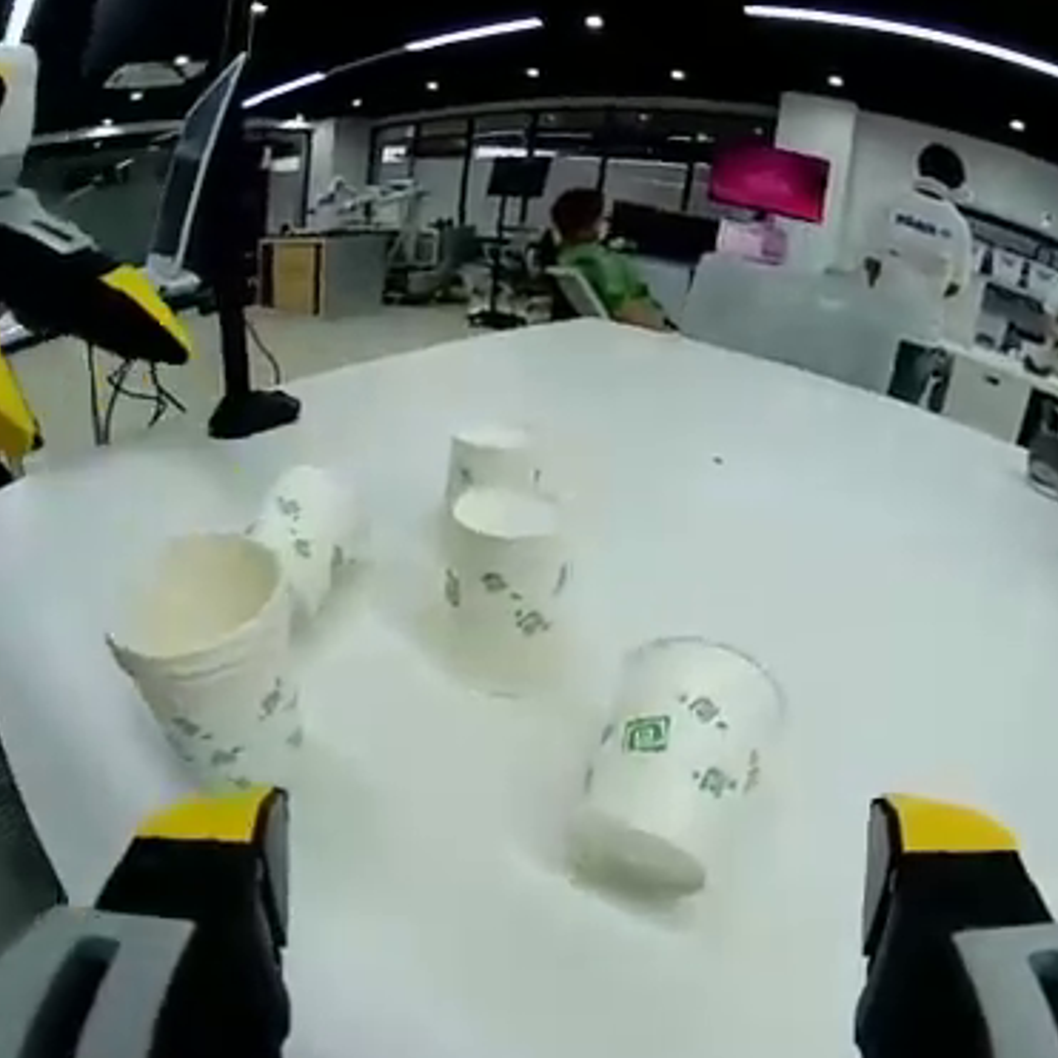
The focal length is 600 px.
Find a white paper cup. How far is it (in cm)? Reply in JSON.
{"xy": [306, 520], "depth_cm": 30.0}
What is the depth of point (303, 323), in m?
4.15
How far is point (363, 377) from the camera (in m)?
0.74
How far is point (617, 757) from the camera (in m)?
0.20
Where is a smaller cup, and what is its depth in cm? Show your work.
Position in the image: (491, 454)
Opposite edges: (452, 469), (533, 452)
Apparent span = √((533 − 452)² + (469 − 452)²) = 83 px
Actual span ≈ 4.9 cm
Distance = focal length × actual span / apparent span = 600 × 4.9 / 83 = 35.4 cm
